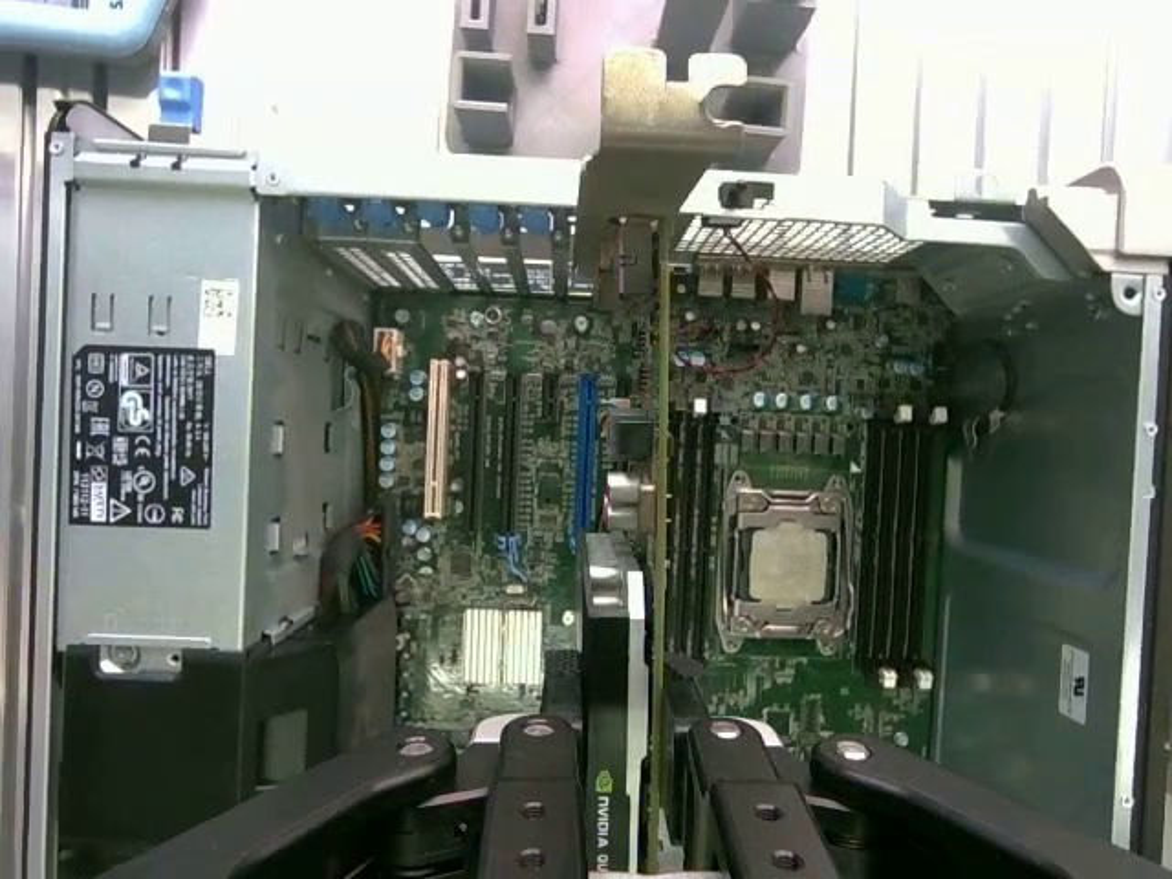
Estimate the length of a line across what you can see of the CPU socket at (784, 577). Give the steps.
Actual span ≈ 8.2 cm
Edges: (783, 637), (786, 490)
Span in the image = √((786 − 783)² + (637 − 490)²) = 147 px
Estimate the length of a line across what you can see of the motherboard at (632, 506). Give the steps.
Actual span ≈ 31.2 cm
Edges: (387, 499), (940, 515)
Span in the image = √((940 − 387)² + (515 − 499)²) = 553 px
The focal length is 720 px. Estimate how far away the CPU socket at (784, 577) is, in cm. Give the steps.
Distance from the camera = focal length × actual span ÷ span in the image = 720 × 8.2 ÷ 147 = 40.2 cm
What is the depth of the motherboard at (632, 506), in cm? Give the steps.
Distance from the camera = focal length × actual span ÷ span in the image = 720 × 31.2 ÷ 553 = 40.6 cm
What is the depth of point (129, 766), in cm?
25.6
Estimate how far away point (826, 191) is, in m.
0.256
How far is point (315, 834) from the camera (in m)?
0.081
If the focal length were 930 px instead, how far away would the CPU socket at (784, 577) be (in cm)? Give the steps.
Distance from the camera = focal length × actual span ÷ span in the image = 930 × 8.2 ÷ 147 = 51.9 cm
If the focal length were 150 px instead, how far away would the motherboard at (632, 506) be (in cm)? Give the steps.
Distance from the camera = focal length × actual span ÷ span in the image = 150 × 31.2 ÷ 553 = 8.5 cm
